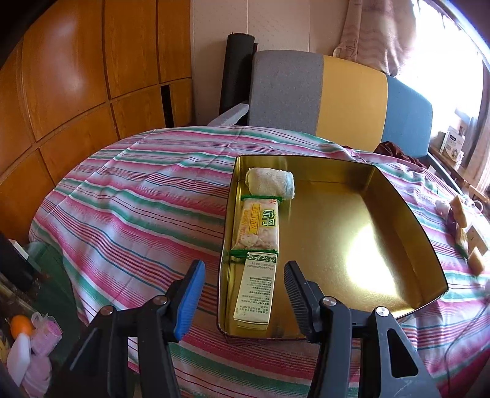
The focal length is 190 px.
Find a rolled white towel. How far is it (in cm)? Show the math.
Location: (269, 184)
Edges: (245, 179), (294, 187)
Span in the image = √((294 − 245)² + (187 − 179)²) = 50 px
Physical span ≈ 7.6 cm
Depth = focal length × physical span ÷ span in the image = 190 × 7.6 ÷ 50 = 28.9 cm
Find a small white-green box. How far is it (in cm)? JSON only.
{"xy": [256, 289], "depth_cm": 15.6}
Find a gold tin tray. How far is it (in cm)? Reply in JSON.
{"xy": [392, 220], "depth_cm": 25.1}
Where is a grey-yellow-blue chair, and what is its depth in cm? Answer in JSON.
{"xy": [337, 95], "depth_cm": 73.6}
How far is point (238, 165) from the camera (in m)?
0.301
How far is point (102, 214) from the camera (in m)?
0.273
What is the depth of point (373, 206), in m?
0.289
